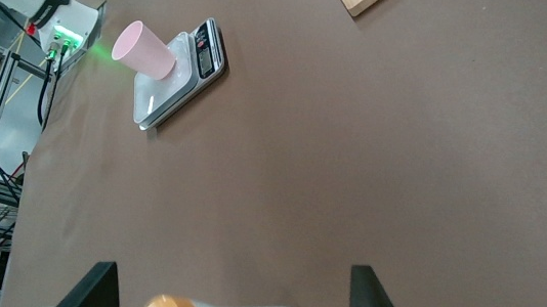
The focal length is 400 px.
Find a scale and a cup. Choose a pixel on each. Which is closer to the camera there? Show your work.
Scale: pixel (198, 50), depth ≈ 68.9 cm
Cup: pixel (139, 49), depth ≈ 62.5 cm
Comparison: 62.5 < 68.9
Closer to the camera: cup
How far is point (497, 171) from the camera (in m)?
0.327
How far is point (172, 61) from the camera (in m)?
0.681
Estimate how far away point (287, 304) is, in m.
0.396
